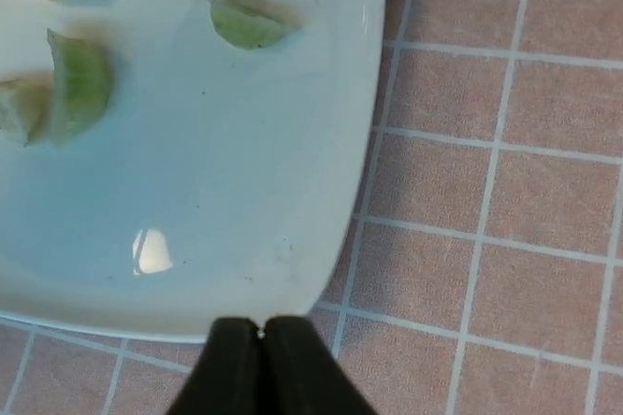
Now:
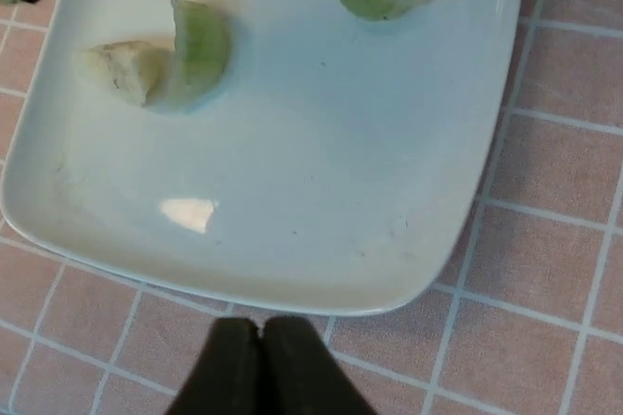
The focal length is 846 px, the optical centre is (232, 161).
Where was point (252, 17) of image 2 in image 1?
[131, 50]
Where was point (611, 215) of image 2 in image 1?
[480, 225]
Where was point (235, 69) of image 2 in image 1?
[117, 103]
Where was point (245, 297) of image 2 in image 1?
[139, 332]
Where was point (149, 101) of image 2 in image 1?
[31, 139]
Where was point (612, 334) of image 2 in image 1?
[488, 339]
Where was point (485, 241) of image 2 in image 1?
[366, 258]
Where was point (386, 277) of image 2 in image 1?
[273, 300]
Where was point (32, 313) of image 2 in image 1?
out of view
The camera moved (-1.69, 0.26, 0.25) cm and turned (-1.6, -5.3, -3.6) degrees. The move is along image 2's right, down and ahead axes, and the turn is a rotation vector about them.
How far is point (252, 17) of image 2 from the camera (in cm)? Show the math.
Same point in image 1: (131, 50)
Lens distortion: small
With the camera's turn undone = (131, 50) rotated by (1.6, 5.3, 3.6) degrees = (217, 23)
Shift in x = 217 - 252 = -35 px
Pixels from centre = 217 - 232 = -15 px
Depth = (focal length * move right - pixels from centre * move ahead) / shift = (846 * (-1.69) - (-15) * 0.25) / (-35) = (-1429.74 - (-3.75)) / (-35) = -1425.99 / (-35) = 40.7 cm
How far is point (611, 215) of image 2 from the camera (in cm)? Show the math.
Same point in image 1: (480, 225)
Lens distortion: small
With the camera's turn undone = (480, 225) rotated by (1.6, 5.3, 3.6) degrees = (563, 221)
Shift in x = 563 - 611 = -48 px
Pixels from centre = 563 - 232 = 331 px
Depth = (focal length * move right - pixels from centre * move ahead) / shift = (846 * (-1.69) - 331 * 0.25) / (-48) = (-1429.74 - 82.75) / (-48) = -1512.49 / (-48) = 31.5 cm
